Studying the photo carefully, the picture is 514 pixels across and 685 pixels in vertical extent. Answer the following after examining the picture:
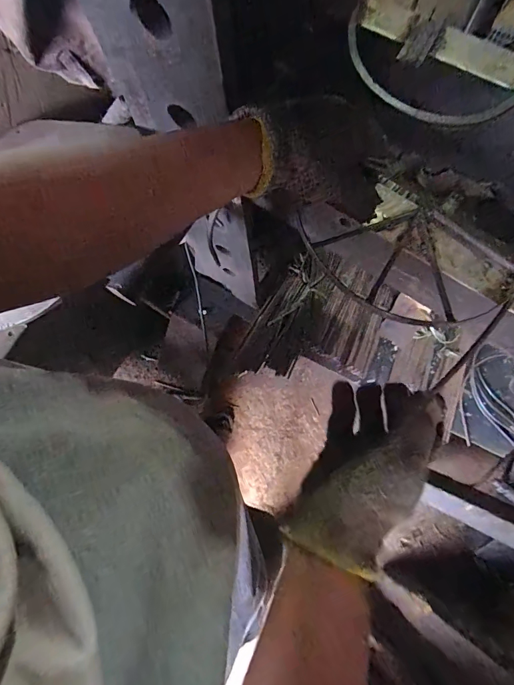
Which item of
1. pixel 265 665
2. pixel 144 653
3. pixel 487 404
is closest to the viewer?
pixel 144 653

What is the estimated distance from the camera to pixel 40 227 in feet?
0.83

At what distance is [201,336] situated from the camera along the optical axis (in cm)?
116.0

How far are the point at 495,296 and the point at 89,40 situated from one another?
45.6cm

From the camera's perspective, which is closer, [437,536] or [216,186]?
[216,186]

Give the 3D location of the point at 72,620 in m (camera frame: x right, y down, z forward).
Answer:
(-0.066, 0.099, 0.153)

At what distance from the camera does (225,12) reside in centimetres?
50.1

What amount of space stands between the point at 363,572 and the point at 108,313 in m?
1.02

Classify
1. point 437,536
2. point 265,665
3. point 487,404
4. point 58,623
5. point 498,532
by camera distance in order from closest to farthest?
point 58,623 < point 265,665 < point 487,404 < point 498,532 < point 437,536

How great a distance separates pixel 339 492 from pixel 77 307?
3.274ft

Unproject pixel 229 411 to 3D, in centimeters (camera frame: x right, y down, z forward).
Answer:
(-8.9, 22.2, 132.7)

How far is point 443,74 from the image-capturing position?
0.43m

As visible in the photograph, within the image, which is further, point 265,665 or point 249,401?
point 249,401

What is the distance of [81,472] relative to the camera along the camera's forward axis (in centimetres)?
23.6

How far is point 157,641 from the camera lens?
0.708 feet

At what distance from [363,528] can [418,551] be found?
1.13 metres

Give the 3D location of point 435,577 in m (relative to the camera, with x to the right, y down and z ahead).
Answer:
(0.509, 0.662, 1.137)

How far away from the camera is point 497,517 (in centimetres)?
96.4

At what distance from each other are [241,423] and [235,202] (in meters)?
0.96

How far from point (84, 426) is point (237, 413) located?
1068 millimetres

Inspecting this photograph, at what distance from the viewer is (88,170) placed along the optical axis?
0.24 metres

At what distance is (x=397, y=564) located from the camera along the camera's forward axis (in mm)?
1200

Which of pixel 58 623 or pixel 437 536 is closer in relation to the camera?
pixel 58 623
